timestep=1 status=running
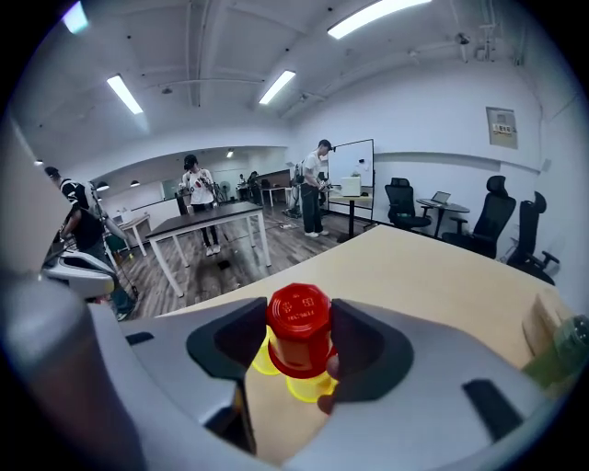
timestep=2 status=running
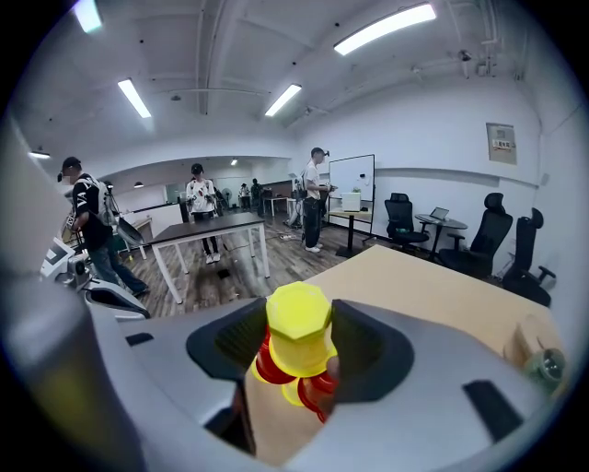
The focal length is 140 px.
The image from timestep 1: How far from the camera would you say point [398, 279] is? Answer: I'd say 1.0 feet.
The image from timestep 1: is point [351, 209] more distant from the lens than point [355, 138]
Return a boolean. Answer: False
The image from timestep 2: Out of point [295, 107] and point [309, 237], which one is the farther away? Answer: Farther: point [295, 107]
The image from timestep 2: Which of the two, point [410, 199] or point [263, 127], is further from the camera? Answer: Point [263, 127] is more distant.
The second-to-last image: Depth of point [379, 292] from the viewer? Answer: Depth: 1.0 feet.
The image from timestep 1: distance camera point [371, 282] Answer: About 1.1 feet from the camera.
